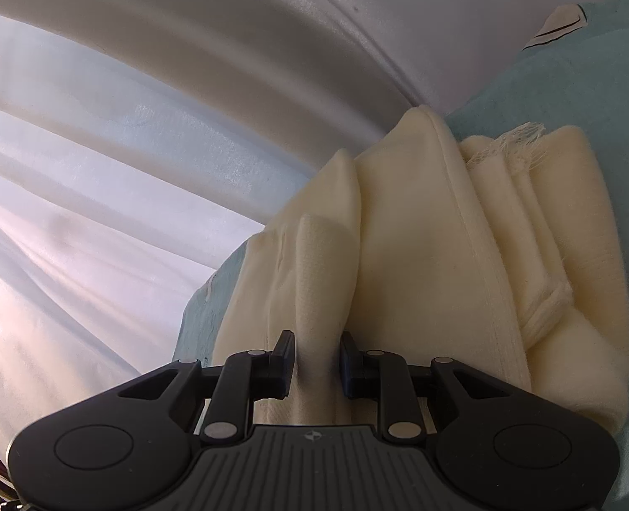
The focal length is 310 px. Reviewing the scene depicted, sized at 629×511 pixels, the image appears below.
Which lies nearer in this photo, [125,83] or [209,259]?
[125,83]

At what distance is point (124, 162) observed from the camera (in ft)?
1.340

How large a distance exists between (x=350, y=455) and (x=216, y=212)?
56.3cm

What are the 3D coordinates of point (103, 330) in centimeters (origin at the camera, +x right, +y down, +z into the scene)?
(-53.7, 18.5, 64.4)

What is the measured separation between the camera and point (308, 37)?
0.280 metres

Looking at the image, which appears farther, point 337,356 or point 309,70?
point 309,70

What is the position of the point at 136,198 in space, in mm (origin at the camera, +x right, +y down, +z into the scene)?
(-330, -109, 504)

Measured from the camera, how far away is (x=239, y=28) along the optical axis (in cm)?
26.1

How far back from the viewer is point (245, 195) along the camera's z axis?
477 millimetres

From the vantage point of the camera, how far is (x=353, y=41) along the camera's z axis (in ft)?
0.922

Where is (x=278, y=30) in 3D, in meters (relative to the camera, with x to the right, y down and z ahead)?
(-0.038, -0.243, 0.270)

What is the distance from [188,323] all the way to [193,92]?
57.7 centimetres

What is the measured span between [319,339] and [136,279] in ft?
2.590

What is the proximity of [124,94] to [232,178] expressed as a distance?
0.206 meters

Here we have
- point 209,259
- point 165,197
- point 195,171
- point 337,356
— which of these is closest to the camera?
point 337,356

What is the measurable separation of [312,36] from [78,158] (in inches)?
16.69

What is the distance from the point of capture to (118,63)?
10.26 inches

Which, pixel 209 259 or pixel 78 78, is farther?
pixel 209 259

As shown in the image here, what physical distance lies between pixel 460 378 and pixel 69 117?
1.709 ft

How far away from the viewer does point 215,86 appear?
0.972 ft

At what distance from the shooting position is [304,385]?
113mm

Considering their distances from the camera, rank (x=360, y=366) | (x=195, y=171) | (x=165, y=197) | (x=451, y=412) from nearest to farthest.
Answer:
(x=451, y=412)
(x=360, y=366)
(x=195, y=171)
(x=165, y=197)

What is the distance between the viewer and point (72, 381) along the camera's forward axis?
566 millimetres
